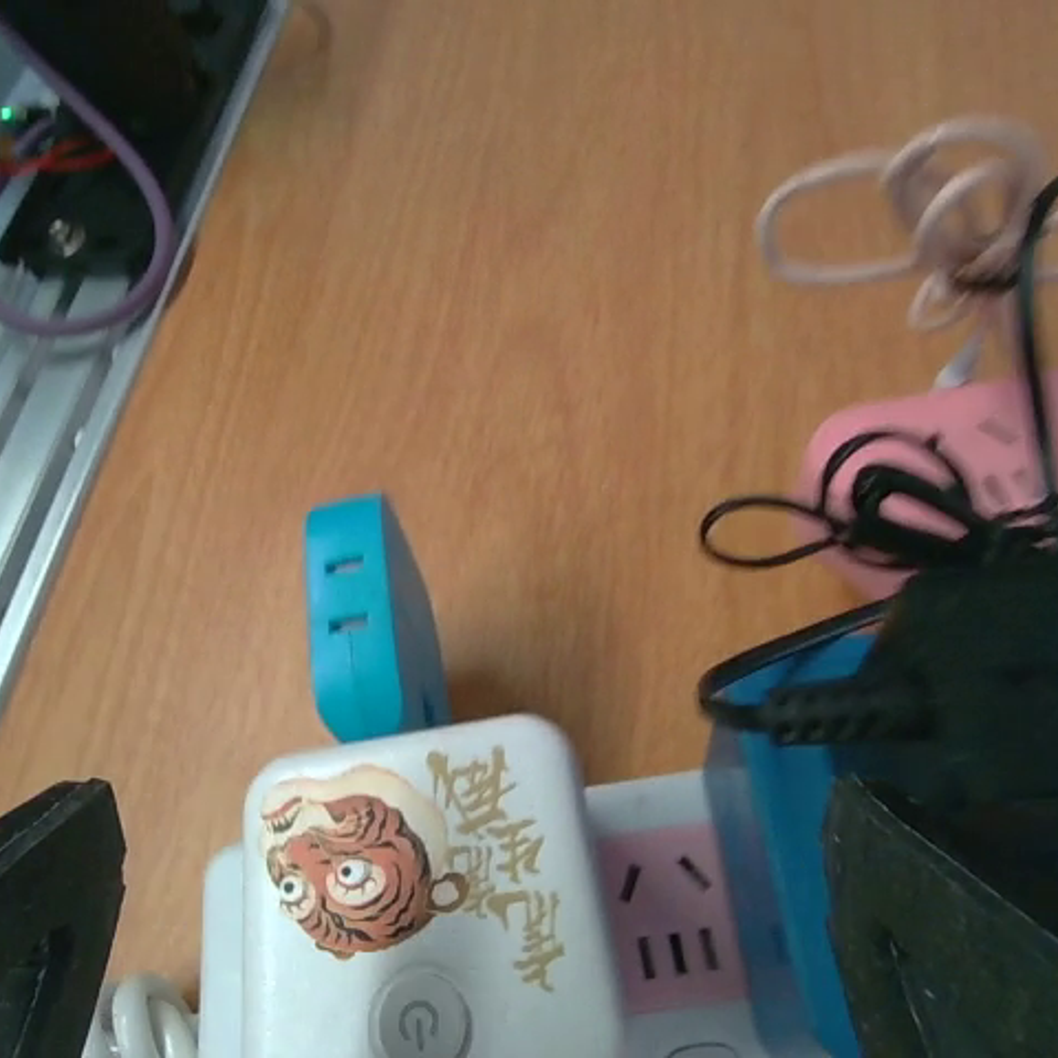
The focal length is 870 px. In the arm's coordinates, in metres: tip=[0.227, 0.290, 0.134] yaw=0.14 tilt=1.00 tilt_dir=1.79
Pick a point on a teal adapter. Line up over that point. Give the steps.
Teal adapter: pixel (364, 607)
Where the gripper would land: (504, 886)
Error right in the image ≈ -0.026 m
Error up in the image ≈ 0.051 m
Image right, in the arm's axes = (cos(yaw), sin(yaw)) = (cos(0.14), sin(0.14)) = (0.990, 0.140)
Image up, in the arm's axes = (-sin(yaw), cos(yaw)) = (-0.140, 0.990)
Move = error right * image right + error up * image up = -0.026 * (0.990, 0.140) + 0.051 * (-0.140, 0.990) = (-0.033, 0.047) m
New position = tip + move = (0.227, 0.290) + (-0.033, 0.047) = (0.194, 0.337) m
Distance to move = sqrt((-0.033)^2 + 0.047^2) = 0.057 m
Lined up to begin with (within 0.02 m)? 0.057 >= 0.02, so no
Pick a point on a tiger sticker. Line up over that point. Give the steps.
Tiger sticker: pixel (424, 873)
Where the gripper would land: (504, 886)
Error right in the image ≈ -0.012 m
Error up in the image ≈ 0.003 m
Image right, in the arm's axes = (cos(yaw), sin(yaw)) = (cos(0.14), sin(0.14)) = (0.990, 0.140)
Image up, in the arm's axes = (-sin(yaw), cos(yaw)) = (-0.140, 0.990)
Move = error right * image right + error up * image up = -0.012 * (0.990, 0.140) + 0.003 * (-0.140, 0.990) = (-0.012, 0.001) m
New position = tip + move = (0.227, 0.290) + (-0.012, 0.001) = (0.215, 0.291) m
Distance to move = sqrt((-0.012)^2 + 0.001^2) = 0.012 m
Lined up to begin with (within 0.02 m)? 0.012 < 0.02, so yes
